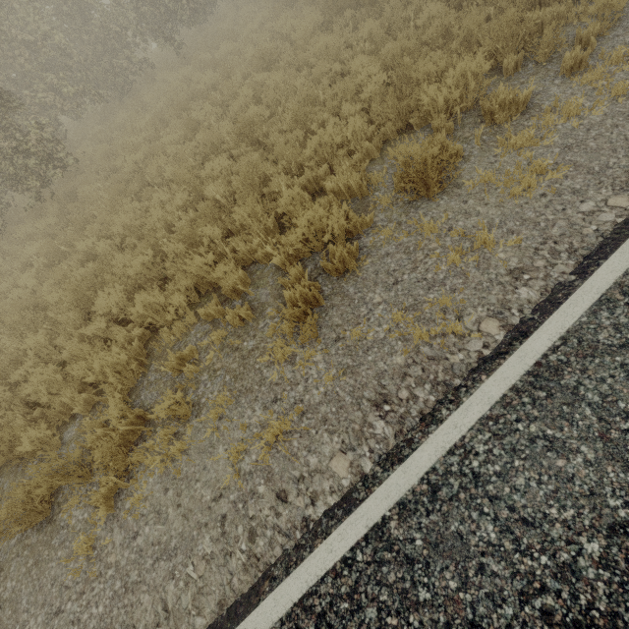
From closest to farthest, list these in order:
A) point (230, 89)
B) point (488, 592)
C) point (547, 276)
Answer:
point (488, 592)
point (547, 276)
point (230, 89)

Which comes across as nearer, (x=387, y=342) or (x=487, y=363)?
(x=487, y=363)

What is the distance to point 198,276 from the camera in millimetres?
5098

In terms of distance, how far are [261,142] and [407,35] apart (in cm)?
406

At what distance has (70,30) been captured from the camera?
12.6 m

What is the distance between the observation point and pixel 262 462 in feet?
10.7

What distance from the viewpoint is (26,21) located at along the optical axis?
10266 millimetres

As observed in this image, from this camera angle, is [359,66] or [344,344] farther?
[359,66]

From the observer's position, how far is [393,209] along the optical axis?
4512 millimetres

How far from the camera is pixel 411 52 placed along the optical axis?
646 cm

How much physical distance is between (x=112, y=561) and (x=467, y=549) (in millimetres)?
3473

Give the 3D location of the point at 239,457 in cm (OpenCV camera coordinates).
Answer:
(-77, 146, 321)

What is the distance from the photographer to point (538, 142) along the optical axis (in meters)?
4.11

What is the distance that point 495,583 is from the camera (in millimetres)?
2041

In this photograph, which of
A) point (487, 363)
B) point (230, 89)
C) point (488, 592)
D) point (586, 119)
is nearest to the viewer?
point (488, 592)

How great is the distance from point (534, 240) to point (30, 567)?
675 cm

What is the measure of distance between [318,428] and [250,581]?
1.37 m

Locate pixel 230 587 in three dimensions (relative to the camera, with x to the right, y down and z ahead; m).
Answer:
(-0.73, 2.36, 2.73)

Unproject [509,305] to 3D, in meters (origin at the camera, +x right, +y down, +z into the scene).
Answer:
(1.96, -0.09, 3.15)

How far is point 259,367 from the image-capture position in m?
3.90

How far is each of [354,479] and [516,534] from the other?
4.00ft

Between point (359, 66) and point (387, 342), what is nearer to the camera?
point (387, 342)

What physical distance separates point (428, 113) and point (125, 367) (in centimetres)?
624
